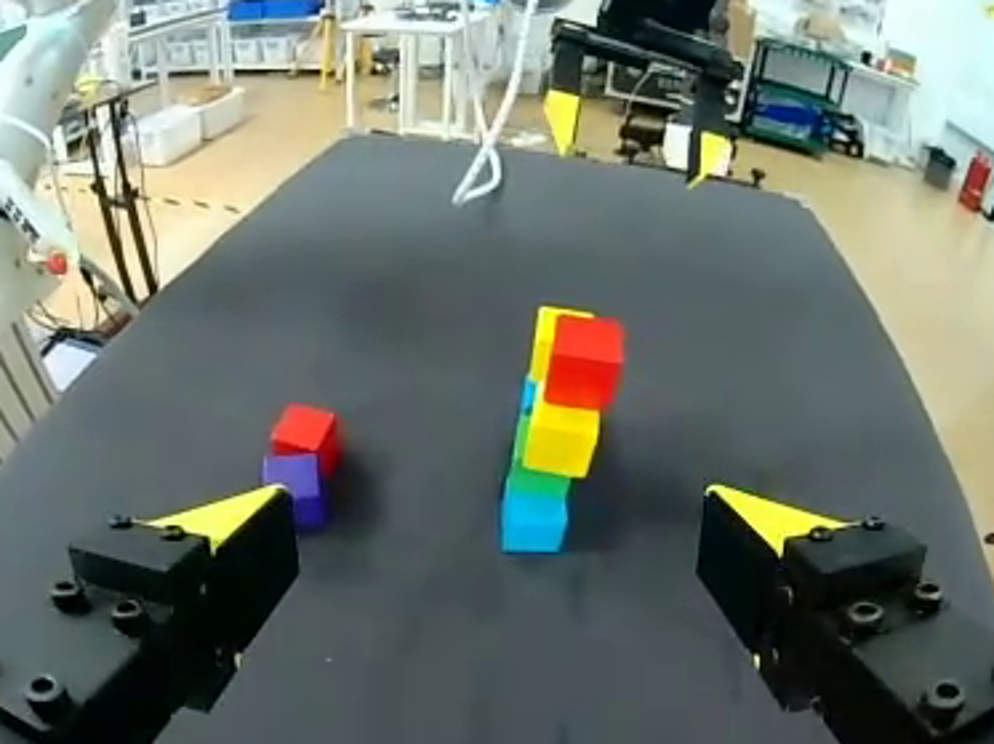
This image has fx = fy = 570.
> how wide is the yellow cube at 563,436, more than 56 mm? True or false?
false
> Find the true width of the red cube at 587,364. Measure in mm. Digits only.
32
